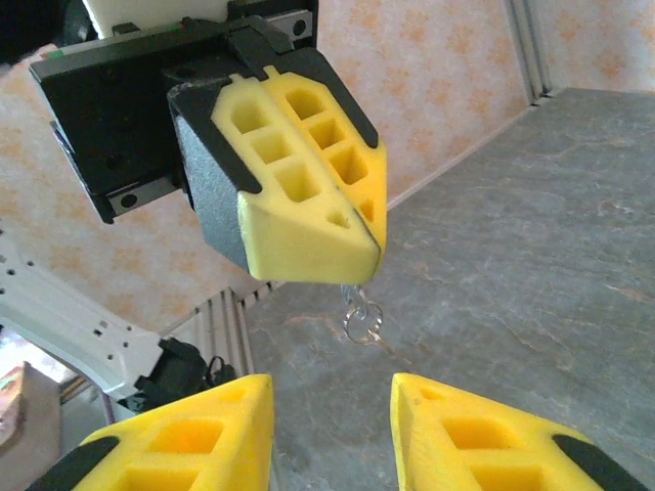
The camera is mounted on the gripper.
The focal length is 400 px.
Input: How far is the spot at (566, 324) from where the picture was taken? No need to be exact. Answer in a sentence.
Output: In this image, the depth of the spot at (566, 324) is roughly 391 mm.
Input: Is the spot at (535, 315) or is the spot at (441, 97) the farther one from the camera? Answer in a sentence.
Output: As for the spot at (535, 315) and the spot at (441, 97), the farther away is the spot at (441, 97).
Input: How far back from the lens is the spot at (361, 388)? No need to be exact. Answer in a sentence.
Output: The z-distance from the camera to the spot at (361, 388) is 455 mm.
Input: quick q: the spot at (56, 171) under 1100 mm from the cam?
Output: Yes.
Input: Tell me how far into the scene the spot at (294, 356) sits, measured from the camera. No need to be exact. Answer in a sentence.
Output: The spot at (294, 356) lies at roughly 550 mm from the camera.
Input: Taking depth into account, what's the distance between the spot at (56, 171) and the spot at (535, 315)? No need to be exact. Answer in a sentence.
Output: Measured in 3D, the distance from the spot at (56, 171) to the spot at (535, 315) is 691 mm.
